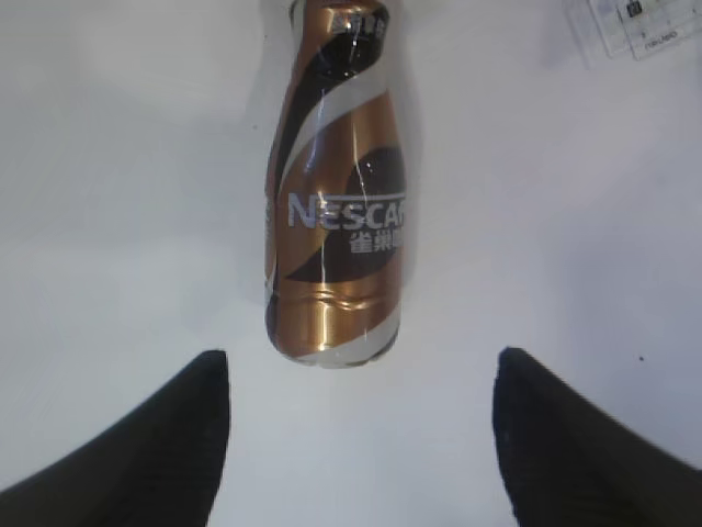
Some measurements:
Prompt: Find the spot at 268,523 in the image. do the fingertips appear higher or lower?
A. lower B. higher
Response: B. higher

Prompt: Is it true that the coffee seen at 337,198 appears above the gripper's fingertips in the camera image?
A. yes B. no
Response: A. yes

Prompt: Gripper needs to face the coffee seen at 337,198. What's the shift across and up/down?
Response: 8 millimetres to the left / 19 millimetres up

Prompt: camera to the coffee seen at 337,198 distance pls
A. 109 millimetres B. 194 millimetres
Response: B. 194 millimetres

